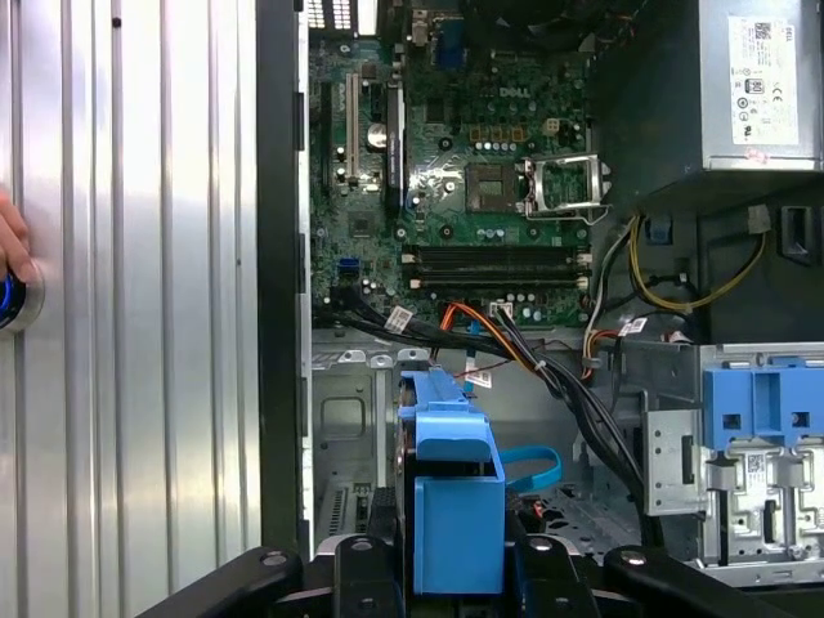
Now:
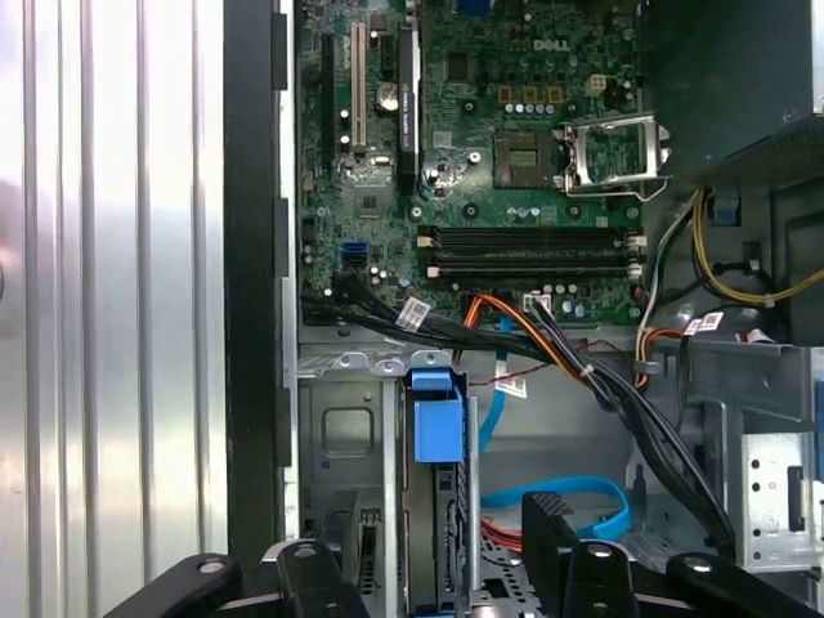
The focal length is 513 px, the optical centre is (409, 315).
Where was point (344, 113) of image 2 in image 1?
[340, 150]
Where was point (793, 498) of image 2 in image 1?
[686, 460]
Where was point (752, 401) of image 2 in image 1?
[665, 388]
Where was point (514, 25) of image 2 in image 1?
[483, 75]
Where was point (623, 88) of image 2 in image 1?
[574, 129]
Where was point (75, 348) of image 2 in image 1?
[107, 347]
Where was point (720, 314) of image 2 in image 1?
[644, 320]
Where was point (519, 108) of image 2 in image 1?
[487, 146]
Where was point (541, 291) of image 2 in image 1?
[505, 300]
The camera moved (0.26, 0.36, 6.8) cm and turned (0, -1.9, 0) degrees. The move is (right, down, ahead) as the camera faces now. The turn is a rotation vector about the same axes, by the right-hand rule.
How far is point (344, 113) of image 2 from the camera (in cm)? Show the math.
Match in image 1: (340, 150)
Lens distortion: small
Without the rotation = (340, 150) rotated by (0, 1.9, 0) degrees = (357, 151)
Shift in y = 151 - 113 = 38 px
Pixels from centre = 151 - 315 = -164 px
Depth = (focal length * move down - pixels from centre * move ahead) / shift = (513 * 0.36 - (-164) * 6.8) / 38 = (184.68 - (-1115.2)) / 38 = 1299.88 / 38 = 34.2 cm
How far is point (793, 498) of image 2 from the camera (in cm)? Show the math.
Match in image 1: (686, 460)
Lens distortion: small
Without the rotation = (686, 460) rotated by (0, 1.9, 0) degrees = (708, 463)
Shift in x = 708 - 793 = -85 px
Pixels from centre = 708 - 409 = 299 px
Depth = (focal length * move right - pixels from centre * move ahead) / shift = (513 * 0.26 - 299 * 6.8) / (-85) = (133.38 - 2033.2) / (-85) = -1899.82 / (-85) = 22.4 cm
